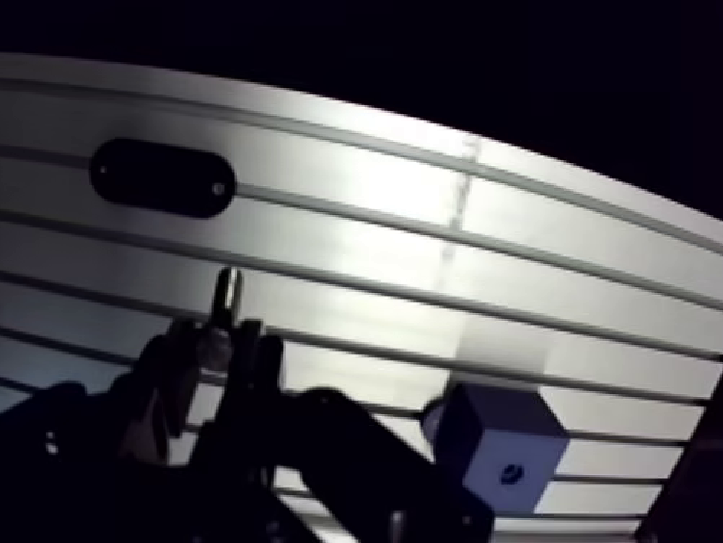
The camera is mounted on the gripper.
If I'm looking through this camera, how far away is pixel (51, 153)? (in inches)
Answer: 13.7 inches
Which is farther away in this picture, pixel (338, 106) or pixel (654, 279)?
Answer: pixel (654, 279)
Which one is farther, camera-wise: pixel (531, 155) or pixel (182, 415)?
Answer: pixel (531, 155)
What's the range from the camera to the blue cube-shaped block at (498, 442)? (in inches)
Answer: 14.7 inches
